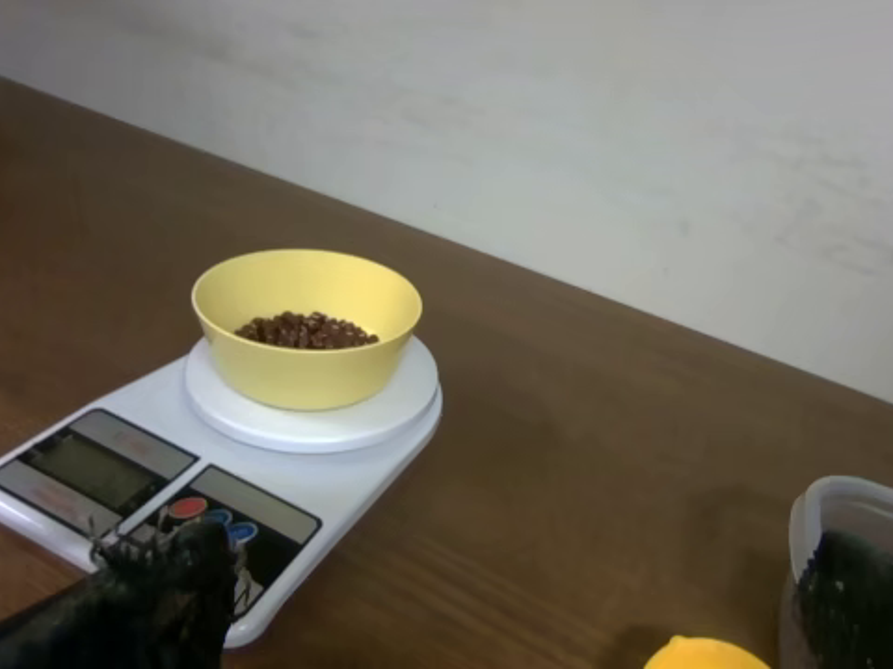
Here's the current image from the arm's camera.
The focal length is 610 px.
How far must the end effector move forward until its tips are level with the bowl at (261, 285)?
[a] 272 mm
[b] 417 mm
a
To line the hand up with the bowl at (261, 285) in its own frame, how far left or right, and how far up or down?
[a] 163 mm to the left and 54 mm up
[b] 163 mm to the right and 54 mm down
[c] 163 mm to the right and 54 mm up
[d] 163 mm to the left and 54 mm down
d
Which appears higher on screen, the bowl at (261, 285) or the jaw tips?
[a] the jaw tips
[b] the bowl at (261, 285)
b
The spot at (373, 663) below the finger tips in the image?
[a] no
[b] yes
b
